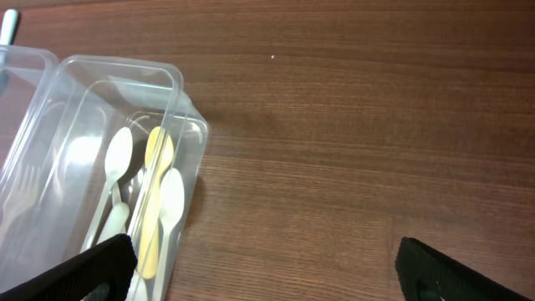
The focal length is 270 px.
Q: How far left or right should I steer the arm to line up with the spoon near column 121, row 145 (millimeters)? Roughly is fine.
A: The lateral offset of the spoon near column 121, row 145 from the gripper fingertips is 162 mm left.
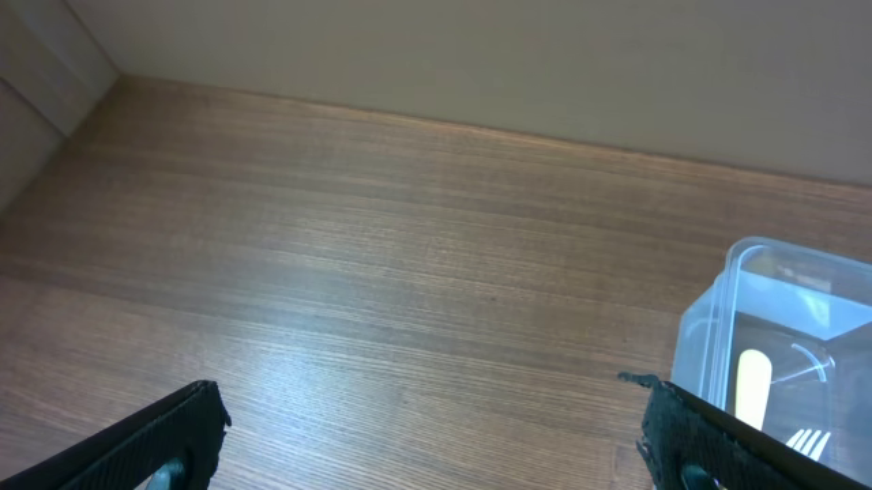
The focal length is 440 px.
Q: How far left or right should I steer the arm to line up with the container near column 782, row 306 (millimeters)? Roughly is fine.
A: The lateral offset of the container from the gripper fingertips is 259 mm right.
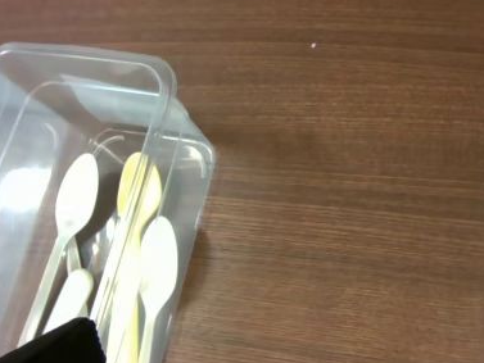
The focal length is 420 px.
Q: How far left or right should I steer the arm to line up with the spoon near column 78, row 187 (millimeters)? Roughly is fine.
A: The lateral offset of the spoon near column 78, row 187 from the gripper fingertips is 165 mm left.
